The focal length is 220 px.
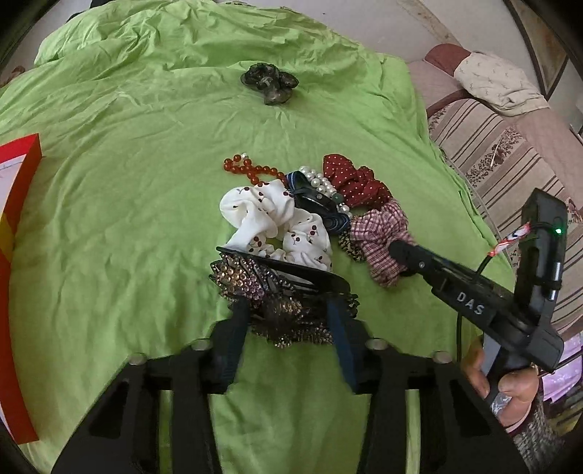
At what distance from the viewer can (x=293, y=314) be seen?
110 mm

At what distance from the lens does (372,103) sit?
16.87 inches

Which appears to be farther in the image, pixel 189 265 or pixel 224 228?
pixel 224 228

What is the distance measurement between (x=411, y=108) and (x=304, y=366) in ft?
2.067

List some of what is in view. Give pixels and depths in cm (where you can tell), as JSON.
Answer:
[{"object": "red bead bracelet", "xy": [248, 170]}, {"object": "red-rimmed white tray", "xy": [6, 236]}, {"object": "white cherry scrunchie", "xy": [270, 222], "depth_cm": 14.2}, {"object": "sparkly rhinestone hair clip", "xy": [270, 292], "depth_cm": 11.4}, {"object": "striped sofa", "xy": [503, 146]}, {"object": "dark red dotted scrunchie", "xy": [357, 186], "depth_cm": 23.3}]

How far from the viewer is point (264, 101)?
313 mm

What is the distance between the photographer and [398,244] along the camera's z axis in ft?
0.578

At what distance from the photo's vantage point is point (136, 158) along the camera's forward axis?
6.30 inches

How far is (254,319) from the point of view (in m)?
0.109

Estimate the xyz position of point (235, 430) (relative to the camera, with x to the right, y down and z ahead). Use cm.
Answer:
(-3.0, 10.1, 8.7)

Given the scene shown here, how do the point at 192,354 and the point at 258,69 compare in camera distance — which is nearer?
the point at 192,354

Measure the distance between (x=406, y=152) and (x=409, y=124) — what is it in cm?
11.4

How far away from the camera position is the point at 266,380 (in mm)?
113

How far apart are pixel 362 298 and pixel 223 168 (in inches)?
6.76

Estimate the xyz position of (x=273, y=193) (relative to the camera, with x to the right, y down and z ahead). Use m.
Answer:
(-0.012, -0.035, 0.152)

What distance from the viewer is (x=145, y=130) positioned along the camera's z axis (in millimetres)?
184

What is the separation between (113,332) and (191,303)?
5.4 centimetres

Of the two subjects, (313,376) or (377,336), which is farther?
(377,336)
